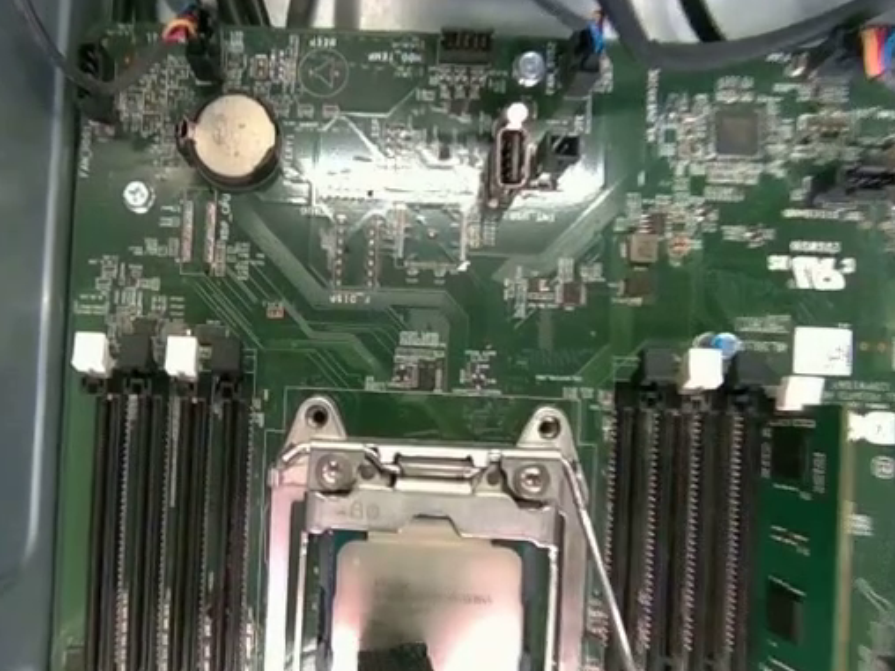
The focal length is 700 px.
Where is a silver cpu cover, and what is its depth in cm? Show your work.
Location: (448, 546)
Endpoints: (267, 570), (584, 584)
Size in pixels = √((584 - 267)² + (584 - 570)²) = 317 px
Actual size ≈ 7.5 cm
Distance = focal length · actual size / size in pixels = 700 · 7.5 / 317 = 16.6 cm
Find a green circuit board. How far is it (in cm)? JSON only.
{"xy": [372, 289], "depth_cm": 17.0}
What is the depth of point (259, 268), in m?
0.17
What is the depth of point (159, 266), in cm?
17.1
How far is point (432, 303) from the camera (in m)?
0.17
